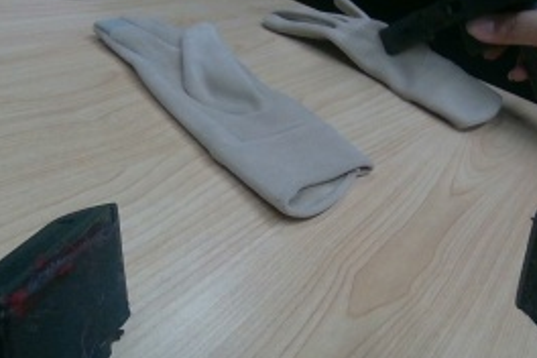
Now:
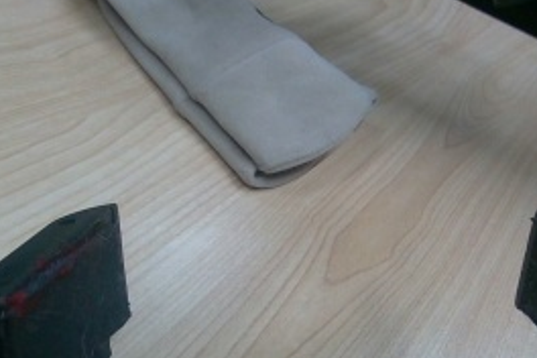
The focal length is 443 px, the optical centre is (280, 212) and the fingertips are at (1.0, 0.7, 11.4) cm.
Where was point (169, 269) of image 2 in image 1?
[205, 302]
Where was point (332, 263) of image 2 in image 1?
[354, 298]
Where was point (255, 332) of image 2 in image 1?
out of view
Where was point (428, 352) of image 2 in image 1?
out of view
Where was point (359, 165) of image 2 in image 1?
[373, 211]
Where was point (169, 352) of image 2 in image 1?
out of view
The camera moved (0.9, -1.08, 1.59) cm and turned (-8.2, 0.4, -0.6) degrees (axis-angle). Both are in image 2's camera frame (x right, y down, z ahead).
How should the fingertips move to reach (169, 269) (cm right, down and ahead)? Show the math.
Match in image 1: (205, 302)
Lens distortion: small
Without the rotation = (205, 302) rotated by (8.2, -0.4, 0.6) degrees = (203, 237)
Disparity in x = 203 − 169 = 34 px
Pixels from centre = 203 − 280 = -77 px
Depth = (focal length × move right − pixels from centre × move ahead) / disparity = (443 × 0.9 − (-77) × 1.59) / 34 = (398.7 − (-122.43)) / 34 = 521.13 / 34 = 15.3 cm
Right of the camera = (x − centre x) × depth / focal length = (169 − 280) × 15.3 / 443 = -3.8 cm
Down from the camera = (y − centre y) × depth / focal length = (269 − 212) × 15.3 / 443 = 2.0 cm
From the fingertips = (right, down, depth) − fingertips = (-3.8, 2.0, 15.3) − (1.0, 0.7, 11.4) = (-4.8, 1.3, 3.9) cm
Would closing now pinch that exact spot? no
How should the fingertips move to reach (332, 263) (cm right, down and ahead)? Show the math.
Match in image 1: (354, 298)
Lens distortion: small
Without the rotation = (354, 298) rotated by (8.2, -0.4, 0.6) degrees = (349, 234)
Disparity in y = 234 − 263 = -29 px
Pixels from centre = 234 − 212 = 22 px
Depth = (focal length × move down − pixels from centre × move ahead) / disparity = (443 × (-1.08) − 22 × 1.59) / (-29) = (-478.44 − 34.98) / (-29) = -513.42 / (-29) = 17.7 cm
Right of the camera = (x − centre x) × depth / focal length = (332 − 280) × 17.7 / 443 = 2.1 cm
Down from the camera = (y − centre y) × depth / focal length = (263 − 212) × 17.7 / 443 = 2.0 cm
From the fingertips = (right, down, depth) − fingertips = (2.1, 2.0, 17.7) − (1.0, 0.7, 11.4) = (1.1, 1.3, 6.3) cm
Would closing now pinch that exact spot? no
